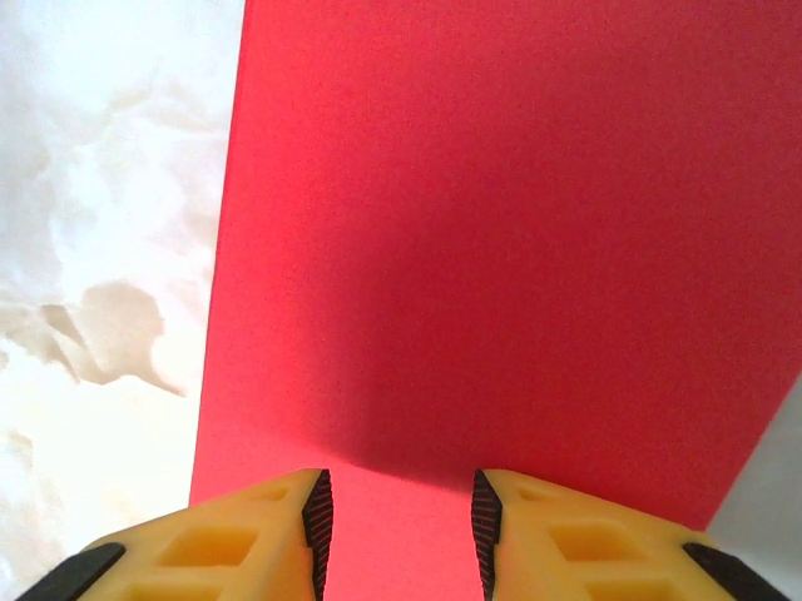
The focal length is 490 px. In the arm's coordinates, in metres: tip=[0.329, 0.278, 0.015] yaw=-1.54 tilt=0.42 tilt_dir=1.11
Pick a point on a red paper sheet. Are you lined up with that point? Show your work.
Red paper sheet: pixel (510, 228)
Where the gripper would land: (414, 476)
Gap right in the picture: about 0.017 m
Gap up in the picture: about 0.051 m
Picture right, in the arm's axes = (cos(yaw), sin(yaw)) = (cos(-1.54), sin(-1.54)) = (0.031, -1.000)
Picture up, in the arm's axes = (-sin(yaw), cos(yaw)) = (1.000, 0.031)
Move = gap right * picture right + gap up * picture up = 0.017 * (0.031, -1.000) + 0.051 * (1.000, 0.031) = (0.052, -0.015) m
Goal = tip + move = (0.329, 0.278) + (0.052, -0.015) = (0.381, 0.263) m
Length of the move = sqrt(0.052^2 + (-0.015)^2) = 0.054 m
Lined up (within 0.02 m)? 0.054 >= 0.02, so no
